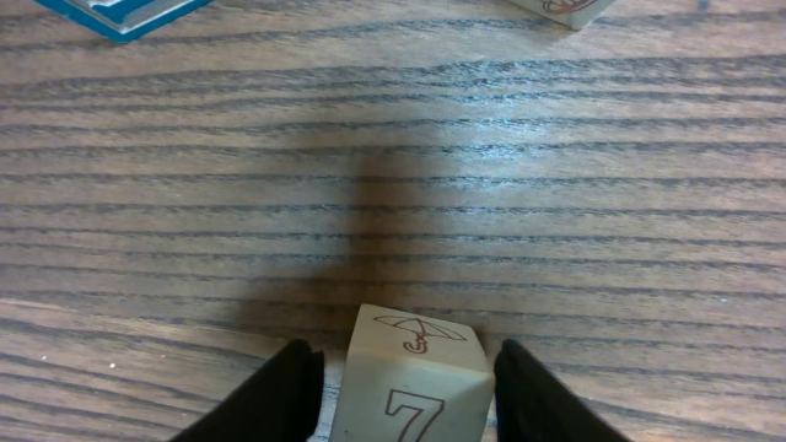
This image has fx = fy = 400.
Robot self-check: advance 50 millimetres in gripper direction; still short of the blue-faced cube at (120, 19)? Write 1 for yes and 0 for no. 0
camera view, up or down, to get the fingers pointed at the blue-faced cube at (120, 19) up
Is the blue-faced cube at (120, 19) leftwards compared to the claw? Write 1 for yes and 0 for no. 1
